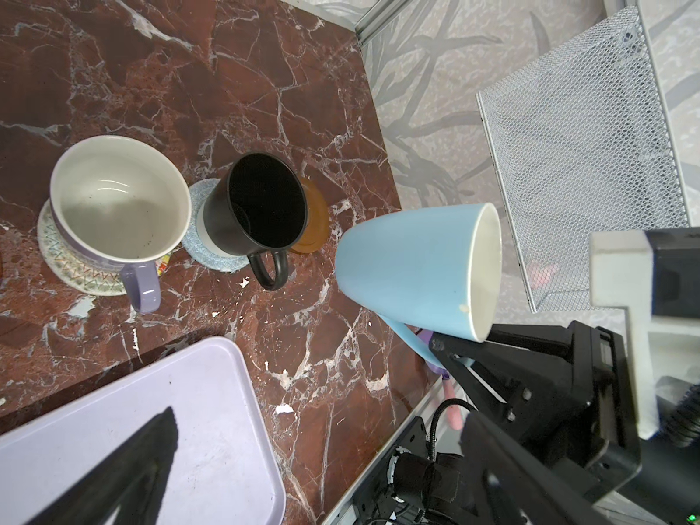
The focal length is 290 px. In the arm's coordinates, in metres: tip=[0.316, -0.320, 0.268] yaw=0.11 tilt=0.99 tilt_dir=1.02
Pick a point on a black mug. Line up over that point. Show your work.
Black mug: at (254, 210)
Spot straight below the gripper: (139, 374)
Gap right in the image ≈ 0.095 m
Gap up in the image ≈ 0.170 m
Image right, in the arm's axes = (cos(yaw), sin(yaw)) = (cos(0.11), sin(0.11)) = (0.994, 0.110)
Image up, in the arm's axes = (-sin(yaw), cos(yaw)) = (-0.110, 0.994)
Move = gap right × image right + gap up × image up = 0.095 × (0.994, 0.110) + 0.170 × (-0.110, 0.994) = (0.076, 0.179) m
Goal = tip + move = (0.316, -0.320) + (0.076, 0.179) = (0.392, -0.141) m
Distance to move = √(0.076² + 0.179²) = 0.194 m
Lined up to begin with (within 0.02 m)? 0.194 ≥ 0.02, so no
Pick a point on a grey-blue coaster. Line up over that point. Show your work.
Grey-blue coaster: at (228, 265)
Spot straight below the gripper: (139, 374)
Gap right in the image ≈ 0.080 m
Gap up in the image ≈ 0.109 m
Image right, in the arm's axes = (cos(yaw), sin(yaw)) = (cos(0.11), sin(0.11)) = (0.994, 0.110)
Image up, in the arm's axes = (-sin(yaw), cos(yaw)) = (-0.110, 0.994)
Move = gap right × image right + gap up × image up = 0.080 × (0.994, 0.110) + 0.109 × (-0.110, 0.994) = (0.068, 0.117) m
Goal = tip + move = (0.316, -0.320) + (0.068, 0.117) = (0.384, -0.203) m
Distance to move = √(0.068² + 0.117²) = 0.135 m
Lined up to begin with (within 0.02 m)? 0.135 ≥ 0.02, so no
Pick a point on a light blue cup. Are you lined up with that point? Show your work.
Light blue cup: at (417, 261)
Spot straight below the gripper: (139, 374)
Gap right in the image ≈ 0.096 m
Gap up in the image ≈ 0.071 m
Image right, in the arm's axes = (cos(yaw), sin(yaw)) = (cos(0.11), sin(0.11)) = (0.994, 0.110)
Image up, in the arm's axes = (-sin(yaw), cos(yaw)) = (-0.110, 0.994)
Move = gap right × image right + gap up × image up = 0.096 × (0.994, 0.110) + 0.071 × (-0.110, 0.994) = (0.088, 0.081) m
Goal = tip + move = (0.316, -0.320) + (0.088, 0.081) = (0.404, -0.239) m
Distance to move = √(0.088² + 0.081²) = 0.120 m
Lined up (within 0.02 m)? 0.120 ≥ 0.02, so no
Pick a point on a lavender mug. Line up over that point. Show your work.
Lavender mug: at (120, 190)
Spot straight below the gripper: (139, 374)
Gap right in the image ≈ -0.037 m
Gap up in the image ≈ 0.157 m
Image right, in the arm's axes = (cos(yaw), sin(yaw)) = (cos(0.11), sin(0.11)) = (0.994, 0.110)
Image up, in the arm's axes = (-sin(yaw), cos(yaw)) = (-0.110, 0.994)
Move = gap right × image right + gap up × image up = -0.037 × (0.994, 0.110) + 0.157 × (-0.110, 0.994) = (-0.054, 0.152) m
Goal = tip + move = (0.316, -0.320) + (-0.054, 0.152) = (0.262, -0.168) m
Distance to move = √((-0.054)² + 0.152²) = 0.161 m
Lined up to begin with (within 0.02 m)? 0.161 ≥ 0.02, so no
